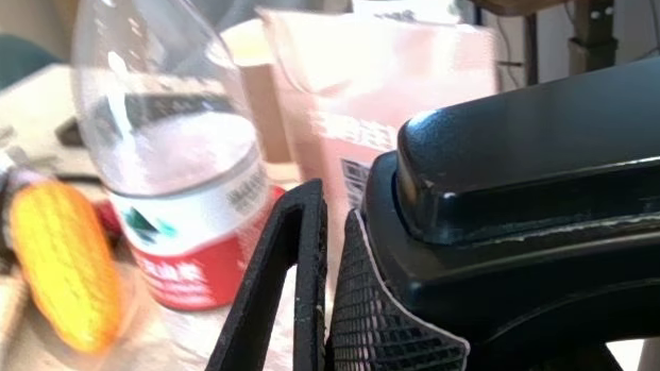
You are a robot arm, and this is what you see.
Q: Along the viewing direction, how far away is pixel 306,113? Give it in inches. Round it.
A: Estimated at 11 in.
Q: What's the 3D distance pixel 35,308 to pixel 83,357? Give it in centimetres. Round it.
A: The distance is about 6 cm.
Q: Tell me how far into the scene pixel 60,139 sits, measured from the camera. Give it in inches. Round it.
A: Roughly 24 in from the viewpoint.
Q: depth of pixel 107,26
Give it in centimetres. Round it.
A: Looks like 23 cm.
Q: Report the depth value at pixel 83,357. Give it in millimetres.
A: Around 360 mm.
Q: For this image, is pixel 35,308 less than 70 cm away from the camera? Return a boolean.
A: True
